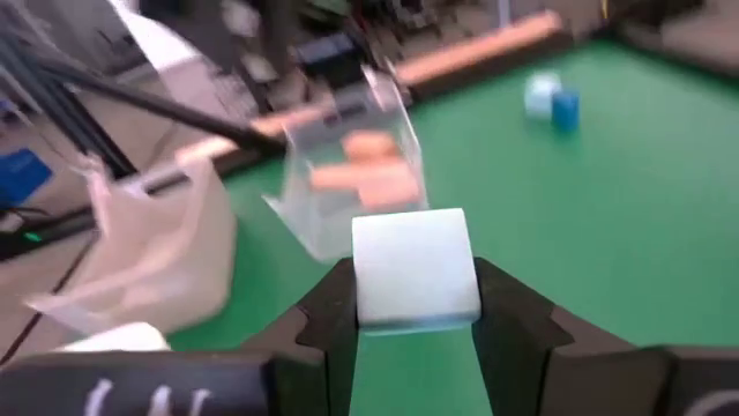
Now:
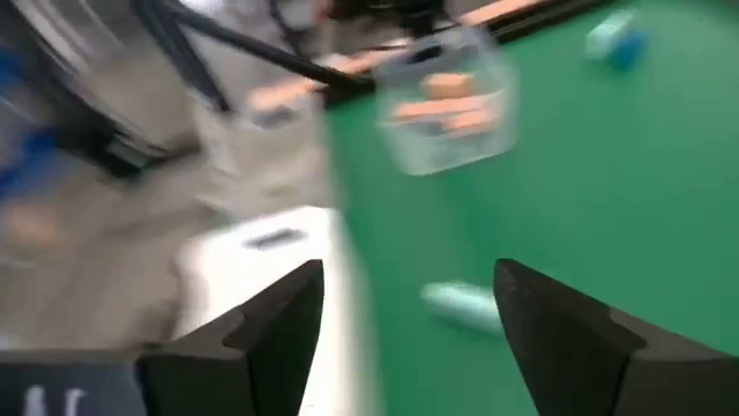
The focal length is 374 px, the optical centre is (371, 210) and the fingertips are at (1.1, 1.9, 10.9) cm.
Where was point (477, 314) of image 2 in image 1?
out of view
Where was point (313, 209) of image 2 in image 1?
[144, 326]
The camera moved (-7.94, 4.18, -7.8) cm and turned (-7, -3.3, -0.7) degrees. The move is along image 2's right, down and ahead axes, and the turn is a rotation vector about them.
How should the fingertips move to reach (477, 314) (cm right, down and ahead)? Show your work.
Match in image 1: out of view, so can't triangulate
Depth ≈ 27.7 cm
Right of the camera = (x − centre x) × depth ÷ focal length = (477 − 371) × 27.7 ÷ 374 = 7.9 cm
Down from the camera = (y − centre y) × depth ÷ focal length = (314 − 210) × 27.7 ÷ 374 = 7.7 cm
From the fingertips = (right, down, depth) − fingertips = (7.9, 7.7, 27.7) − (1.1, 1.9, 10.9) = (6.8, 5.8, 16.8) cm
Would closing now pinch that exact spot? no
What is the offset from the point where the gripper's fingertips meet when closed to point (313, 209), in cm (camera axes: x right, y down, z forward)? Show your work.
Match in image 1: (144, 326)
Lens distortion: small
Corrected for the turn = (144, 326) rotated by (7, 3.3, 0.7) degrees = (177, 272)
Disparity in x = 177 − 313 = -136 px
Pixels from centre = 177 − 371 = -194 px
Depth = (focal length × move right − pixels from centre × move ahead) ÷ disparity = (374 × (-7.94) − (-194) × (-7.8)) ÷ (-136) = (-2969.56 − 1513.2) ÷ (-136) = -4482.76 ÷ (-136) = 33.0 cm
Right of the camera = (x − centre x) × depth ÷ focal length = (313 − 371) × 33.0 ÷ 374 = -5.1 cm
Down from the camera = (y − centre y) × depth ÷ focal length = (209 − 210) × 33.0 ÷ 374 = -0.1 cm
From the fingertips = (right, down, depth) − fingertips = (-5.1, -0.1, 33.0) − (1.1, 1.9, 10.9) = (-6.2, -2.0, 22.1) cm
Would closing now pinch that exact spot? no
